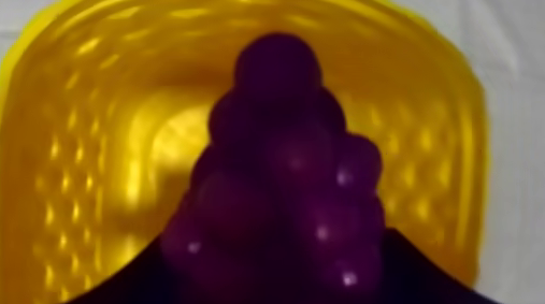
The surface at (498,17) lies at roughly 26cm from the camera.
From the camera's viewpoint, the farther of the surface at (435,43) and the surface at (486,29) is the surface at (486,29).
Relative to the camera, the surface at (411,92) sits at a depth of 18cm.
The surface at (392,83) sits 19cm from the camera.
